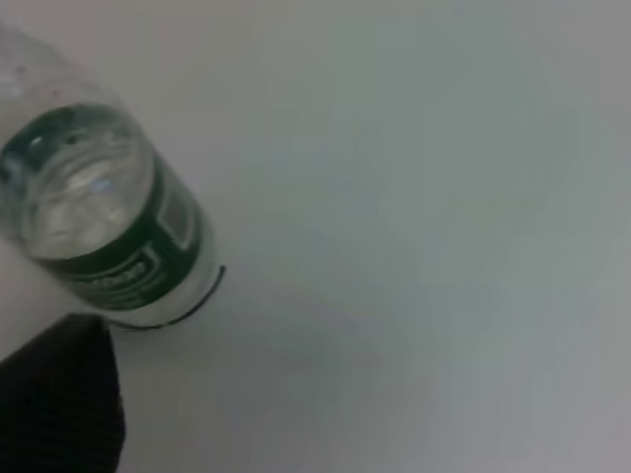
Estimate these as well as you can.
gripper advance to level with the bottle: 142 mm
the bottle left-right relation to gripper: Left
